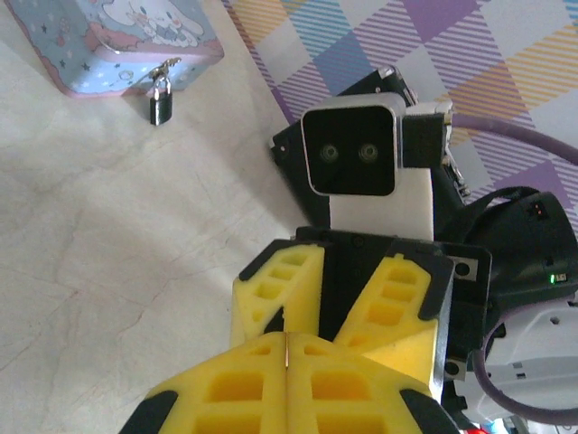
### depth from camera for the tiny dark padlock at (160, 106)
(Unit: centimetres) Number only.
37.7

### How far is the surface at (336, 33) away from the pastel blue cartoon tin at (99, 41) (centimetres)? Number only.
47.2

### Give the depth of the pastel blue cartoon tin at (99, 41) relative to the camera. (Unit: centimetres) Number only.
27.4

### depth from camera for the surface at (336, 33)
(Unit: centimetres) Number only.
63.2

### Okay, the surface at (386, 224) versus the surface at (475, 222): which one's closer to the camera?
surface at (386, 224)

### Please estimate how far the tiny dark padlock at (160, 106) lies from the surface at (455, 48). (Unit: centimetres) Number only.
47.7

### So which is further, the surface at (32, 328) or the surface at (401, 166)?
surface at (32, 328)

